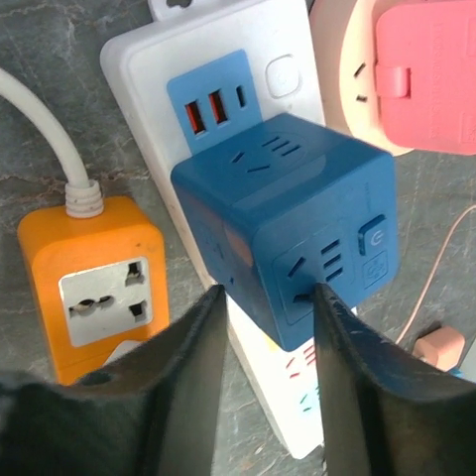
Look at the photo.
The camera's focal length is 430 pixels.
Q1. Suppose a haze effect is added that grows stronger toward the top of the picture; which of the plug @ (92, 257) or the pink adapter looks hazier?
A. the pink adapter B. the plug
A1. A. the pink adapter

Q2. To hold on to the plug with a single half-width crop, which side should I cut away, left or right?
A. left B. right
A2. B. right

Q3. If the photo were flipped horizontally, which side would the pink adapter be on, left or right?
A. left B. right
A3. A. left

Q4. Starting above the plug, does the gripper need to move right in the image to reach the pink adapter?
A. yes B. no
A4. A. yes

